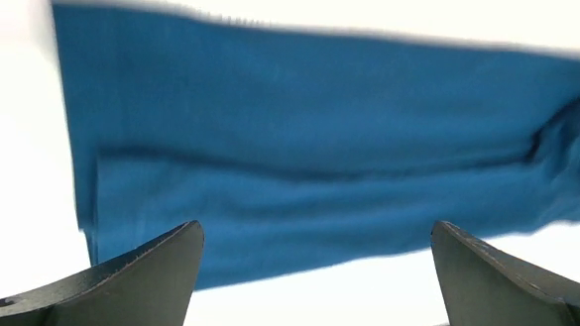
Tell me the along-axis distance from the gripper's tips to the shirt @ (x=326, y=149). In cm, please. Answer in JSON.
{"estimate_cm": 11.9}

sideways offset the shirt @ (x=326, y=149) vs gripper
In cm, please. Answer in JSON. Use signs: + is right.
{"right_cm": 1.0}

